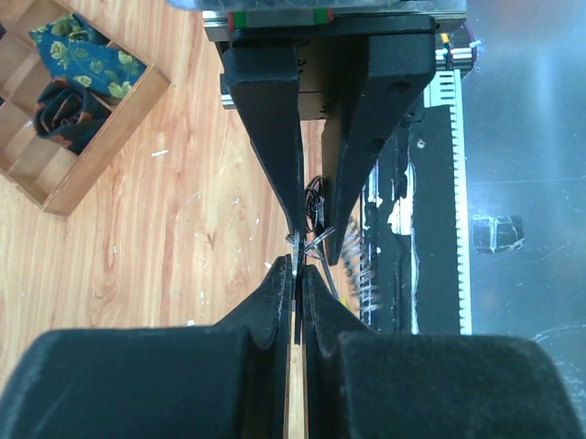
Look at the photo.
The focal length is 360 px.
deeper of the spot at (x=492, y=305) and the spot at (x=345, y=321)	The spot at (x=492, y=305).
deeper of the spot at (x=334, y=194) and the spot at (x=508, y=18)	The spot at (x=508, y=18).
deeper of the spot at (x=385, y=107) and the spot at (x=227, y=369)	The spot at (x=385, y=107).
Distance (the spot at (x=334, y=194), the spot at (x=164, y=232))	0.411 m.
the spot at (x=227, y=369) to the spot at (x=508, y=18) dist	0.602 m.
